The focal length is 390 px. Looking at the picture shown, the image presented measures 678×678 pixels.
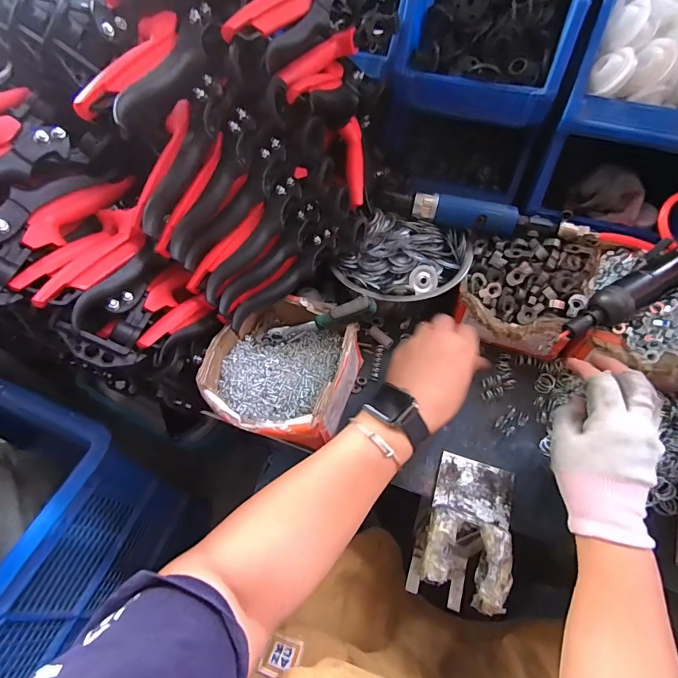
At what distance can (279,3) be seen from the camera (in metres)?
0.381

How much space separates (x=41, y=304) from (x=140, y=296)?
0.085 metres

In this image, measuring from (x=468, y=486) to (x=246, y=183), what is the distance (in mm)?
388

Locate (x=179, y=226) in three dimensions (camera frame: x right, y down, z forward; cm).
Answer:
(-15.7, -11.0, 38.7)

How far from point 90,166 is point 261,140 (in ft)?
0.582

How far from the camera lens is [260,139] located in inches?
15.61

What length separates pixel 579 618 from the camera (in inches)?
12.17

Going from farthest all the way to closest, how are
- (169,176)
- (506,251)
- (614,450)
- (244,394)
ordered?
(506,251), (244,394), (169,176), (614,450)

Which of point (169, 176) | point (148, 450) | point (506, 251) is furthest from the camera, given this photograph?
point (148, 450)

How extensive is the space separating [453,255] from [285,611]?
0.413 metres

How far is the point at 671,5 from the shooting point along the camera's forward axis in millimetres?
434

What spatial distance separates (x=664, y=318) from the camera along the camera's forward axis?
429 mm

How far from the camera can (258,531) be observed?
30.8 centimetres

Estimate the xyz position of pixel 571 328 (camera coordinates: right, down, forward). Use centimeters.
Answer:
(24.1, -1.1, 40.9)

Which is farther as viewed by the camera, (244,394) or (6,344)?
(6,344)

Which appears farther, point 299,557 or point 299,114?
point 299,114

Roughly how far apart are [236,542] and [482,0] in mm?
660

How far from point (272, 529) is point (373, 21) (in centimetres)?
55.7

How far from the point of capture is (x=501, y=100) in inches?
18.87

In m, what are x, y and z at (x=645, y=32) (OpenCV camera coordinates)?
(0.336, -0.336, 0.432)

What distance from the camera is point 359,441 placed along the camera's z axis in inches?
13.18

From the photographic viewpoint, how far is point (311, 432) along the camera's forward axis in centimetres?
38.1

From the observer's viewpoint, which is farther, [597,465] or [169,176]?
[169,176]
